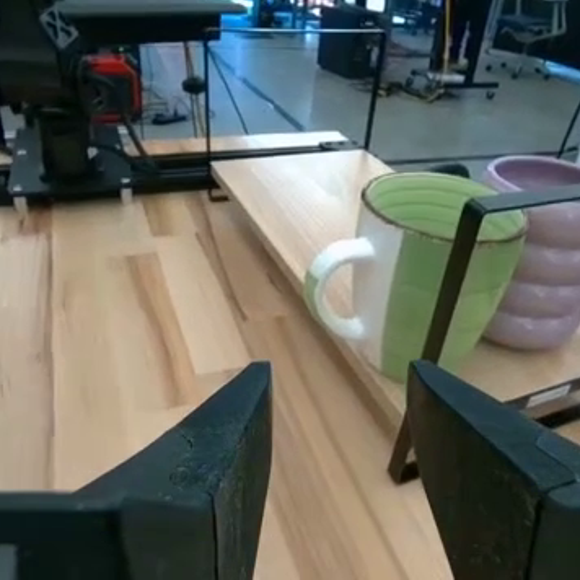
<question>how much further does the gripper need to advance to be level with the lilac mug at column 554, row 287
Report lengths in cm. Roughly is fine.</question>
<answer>Counting only the direction the gripper points, the lilac mug at column 554, row 287 is ahead of the jaw tips by 20 cm.</answer>
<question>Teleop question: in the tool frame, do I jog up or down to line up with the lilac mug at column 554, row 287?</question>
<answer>For pointing at the lilac mug at column 554, row 287, the required vertical shift in the gripper frame is down.</answer>
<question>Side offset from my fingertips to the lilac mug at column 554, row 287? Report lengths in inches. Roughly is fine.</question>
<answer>Taken left-right from the claw, the lilac mug at column 554, row 287 is located 6 in right.</answer>
